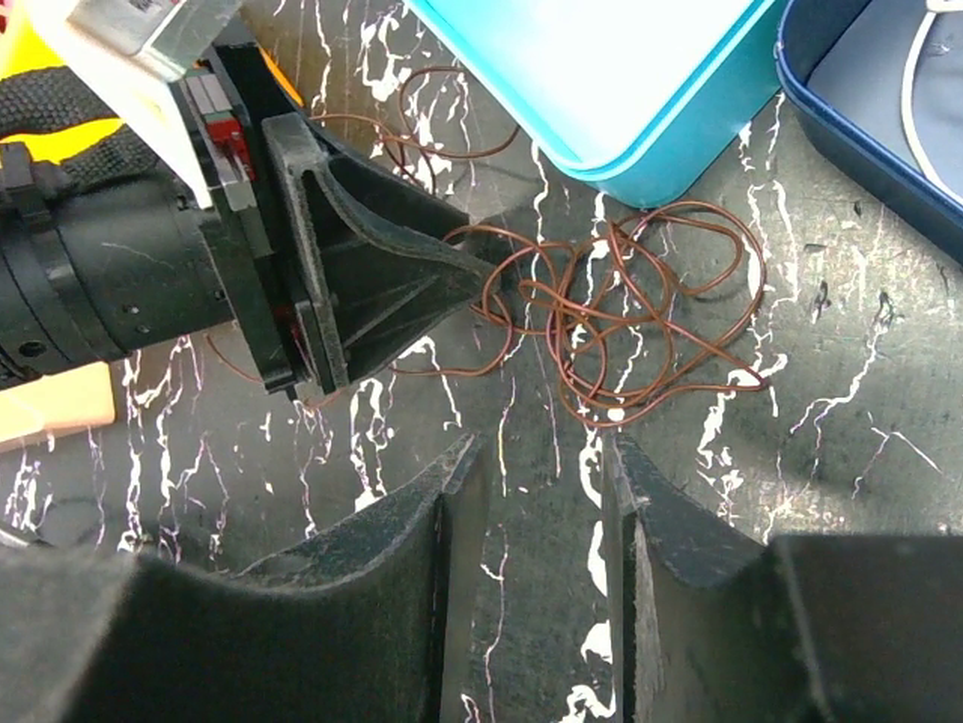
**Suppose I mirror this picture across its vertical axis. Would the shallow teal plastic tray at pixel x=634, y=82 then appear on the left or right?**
Left.

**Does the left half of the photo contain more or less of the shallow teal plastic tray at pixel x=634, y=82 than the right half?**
Less.

